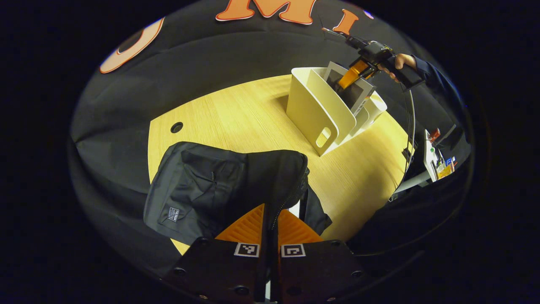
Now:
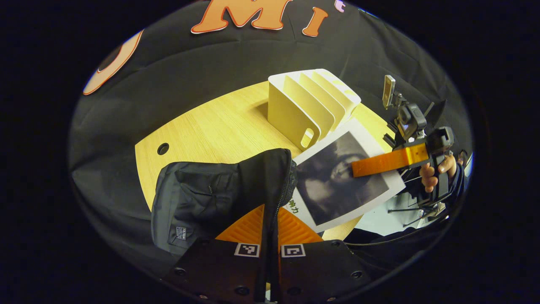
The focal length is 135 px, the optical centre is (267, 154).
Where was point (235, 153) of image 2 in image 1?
[246, 141]
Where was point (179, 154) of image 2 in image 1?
[190, 134]
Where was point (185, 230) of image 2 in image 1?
[178, 212]
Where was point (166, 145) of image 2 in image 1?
[180, 124]
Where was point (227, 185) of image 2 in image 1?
[230, 173]
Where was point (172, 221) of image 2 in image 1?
[167, 201]
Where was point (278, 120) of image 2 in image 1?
[296, 114]
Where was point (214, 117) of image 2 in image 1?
[233, 103]
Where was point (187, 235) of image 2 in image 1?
[179, 217]
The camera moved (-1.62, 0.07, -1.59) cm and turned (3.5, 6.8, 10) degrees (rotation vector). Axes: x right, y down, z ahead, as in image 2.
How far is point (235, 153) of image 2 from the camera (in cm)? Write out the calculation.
In image 1: (246, 141)
Lens distortion: small
Corrected for the turn = (246, 141) rotated by (-3.5, -6.8, -10) degrees = (228, 154)
Parallax in x = 228 - 235 = -7 px, too small to triangulate
Depth by eye ~ 41.2 cm
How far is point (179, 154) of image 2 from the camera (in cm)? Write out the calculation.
In image 1: (190, 134)
Lens distortion: too large to triangulate
Depth by eye ~ 40.0 cm
